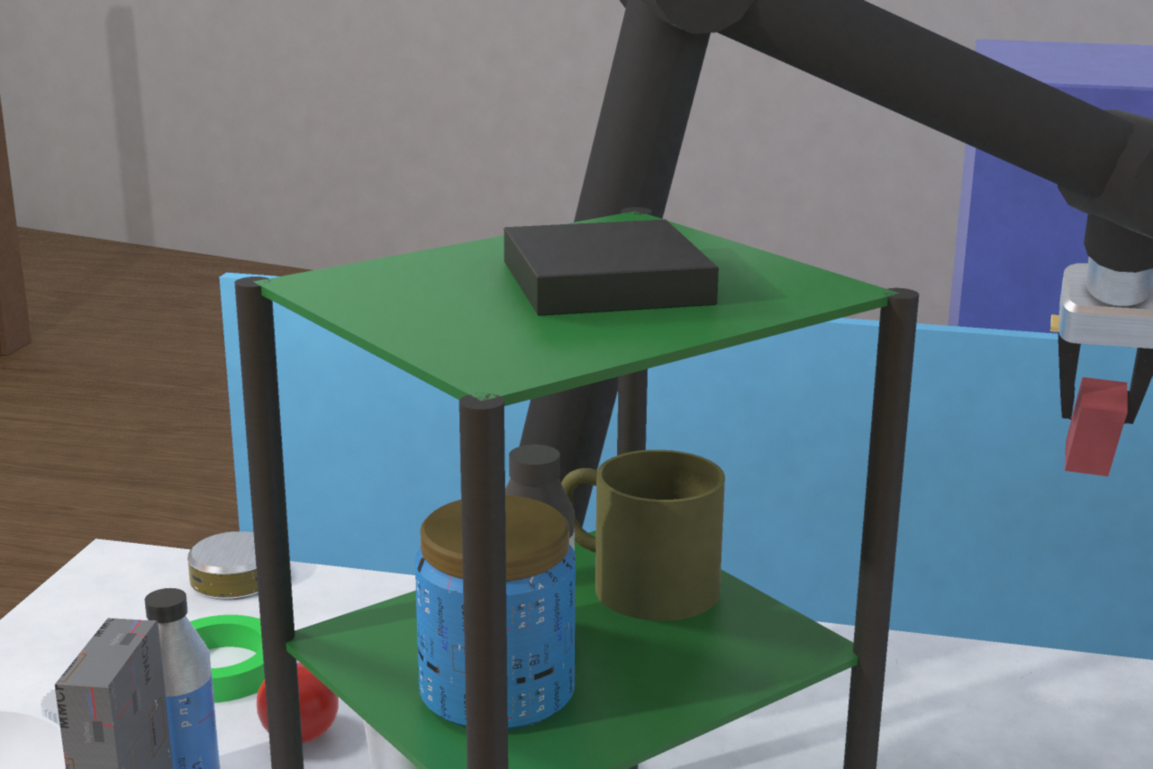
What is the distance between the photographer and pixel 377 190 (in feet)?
15.72

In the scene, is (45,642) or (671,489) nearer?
(671,489)

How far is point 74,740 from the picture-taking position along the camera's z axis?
39.08 inches

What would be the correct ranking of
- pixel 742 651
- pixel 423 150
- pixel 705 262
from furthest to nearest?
pixel 423 150 → pixel 742 651 → pixel 705 262

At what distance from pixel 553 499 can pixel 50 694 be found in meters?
0.59

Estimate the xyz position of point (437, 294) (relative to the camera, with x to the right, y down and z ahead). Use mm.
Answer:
(-76, -49, 824)

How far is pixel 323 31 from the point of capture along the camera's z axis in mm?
4689

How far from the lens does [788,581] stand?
70.55 inches

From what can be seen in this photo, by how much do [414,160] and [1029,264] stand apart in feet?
9.04

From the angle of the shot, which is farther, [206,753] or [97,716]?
[206,753]

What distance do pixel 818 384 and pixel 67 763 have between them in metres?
0.96

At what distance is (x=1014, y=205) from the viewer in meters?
2.24

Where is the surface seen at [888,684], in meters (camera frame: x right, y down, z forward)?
(0.271, 0.260, 1.309)

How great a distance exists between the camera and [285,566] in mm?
902

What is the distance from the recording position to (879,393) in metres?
0.85

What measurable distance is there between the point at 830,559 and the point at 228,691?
774mm

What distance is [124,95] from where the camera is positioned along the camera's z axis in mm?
5100
